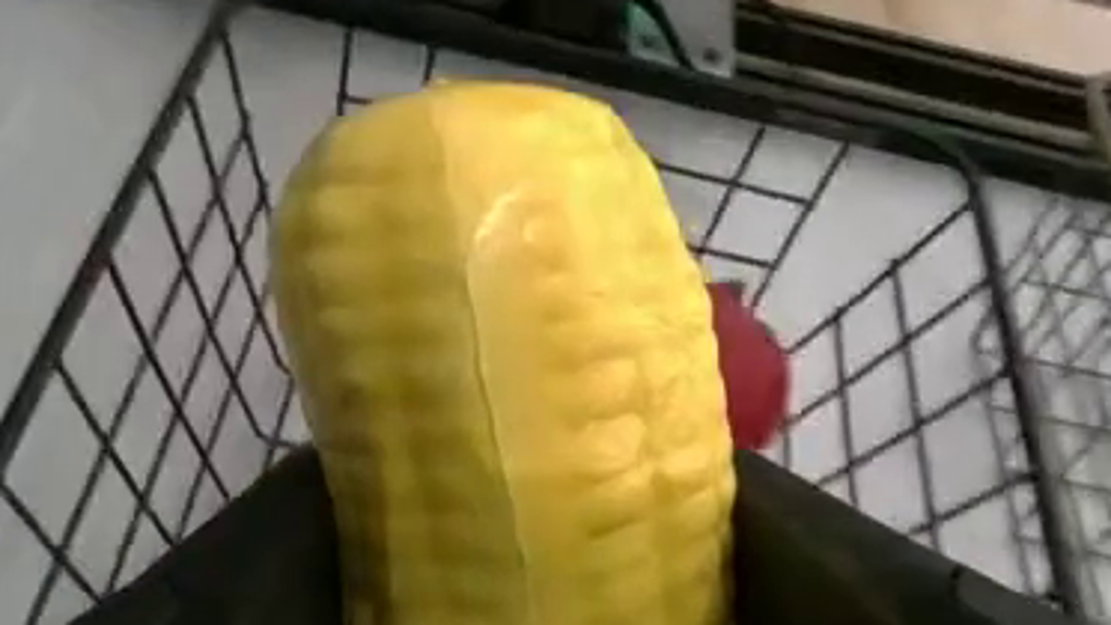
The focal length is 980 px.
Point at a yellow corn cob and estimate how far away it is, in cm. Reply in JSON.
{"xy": [507, 382], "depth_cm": 8.6}
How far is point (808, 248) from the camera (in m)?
0.42
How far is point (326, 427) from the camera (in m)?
0.09
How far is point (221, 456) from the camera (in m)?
0.33
